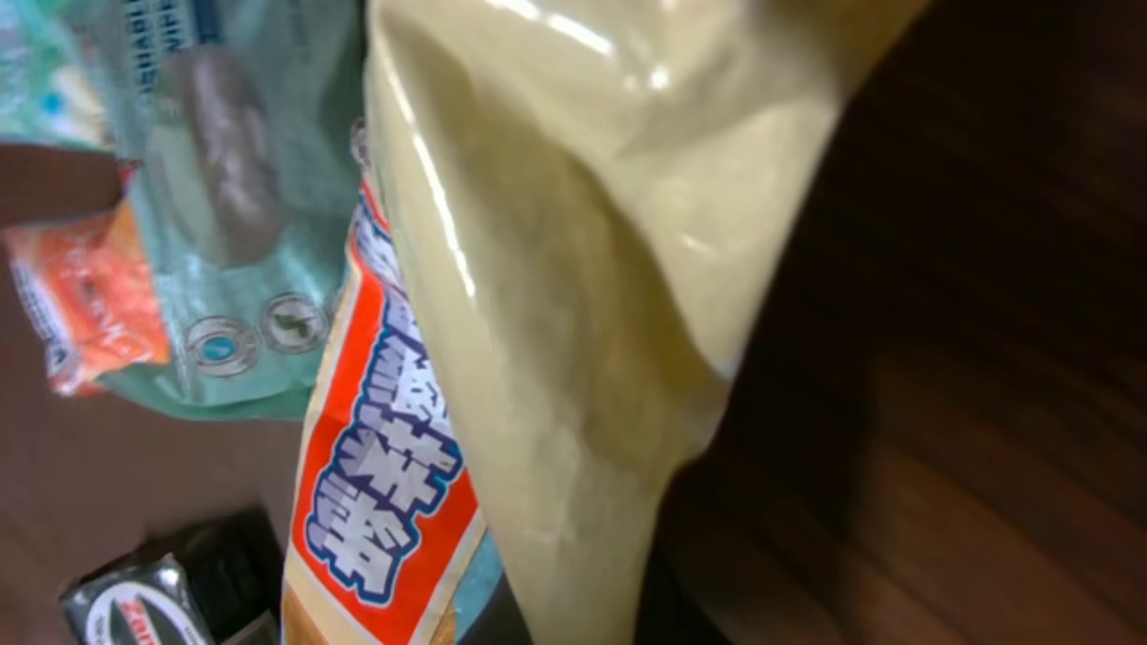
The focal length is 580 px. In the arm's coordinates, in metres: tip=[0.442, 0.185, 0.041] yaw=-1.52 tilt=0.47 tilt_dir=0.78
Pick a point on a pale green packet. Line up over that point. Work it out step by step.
Pale green packet: pixel (228, 77)
Going straight down, the gripper lands at: (634, 447)
Error right in the image ~ -0.078 m
Error up in the image ~ 0.082 m
Image right, in the arm's axes = (cos(yaw), sin(yaw)) = (cos(-1.52), sin(-1.52)) = (0.051, -0.999)
Image up, in the arm's axes = (-sin(yaw), cos(yaw)) = (0.999, 0.051)
Move = error right * image right + error up * image up = -0.078 * (0.051, -0.999) + 0.082 * (0.999, 0.051) = (0.078, 0.082) m
Target = tip + move = (0.442, 0.185) + (0.078, 0.082) = (0.520, 0.267) m
Length of the move = sqrt(0.078**2 + 0.082**2) = 0.113 m
Lined up to begin with (within 0.02 m)? 0.113 >= 0.02, so no
